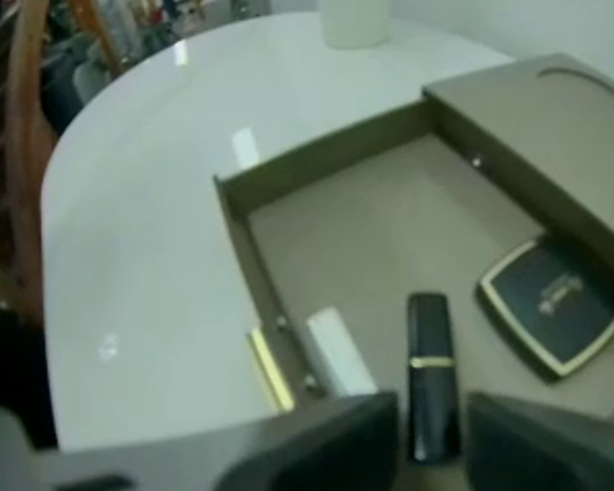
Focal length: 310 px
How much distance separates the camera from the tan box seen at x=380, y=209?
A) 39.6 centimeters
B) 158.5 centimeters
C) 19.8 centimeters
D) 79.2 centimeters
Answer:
C) 19.8 centimeters
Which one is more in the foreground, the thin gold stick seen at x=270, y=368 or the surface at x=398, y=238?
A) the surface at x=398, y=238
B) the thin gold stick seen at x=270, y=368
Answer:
B) the thin gold stick seen at x=270, y=368
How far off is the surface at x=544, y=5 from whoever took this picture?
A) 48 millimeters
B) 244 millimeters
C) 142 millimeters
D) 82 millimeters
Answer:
B) 244 millimeters
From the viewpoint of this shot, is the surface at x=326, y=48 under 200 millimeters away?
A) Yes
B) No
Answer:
B) No
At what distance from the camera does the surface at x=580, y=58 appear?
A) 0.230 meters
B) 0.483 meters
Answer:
A) 0.230 meters
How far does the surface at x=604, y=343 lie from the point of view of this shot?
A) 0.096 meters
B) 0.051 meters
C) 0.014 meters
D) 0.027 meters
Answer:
A) 0.096 meters
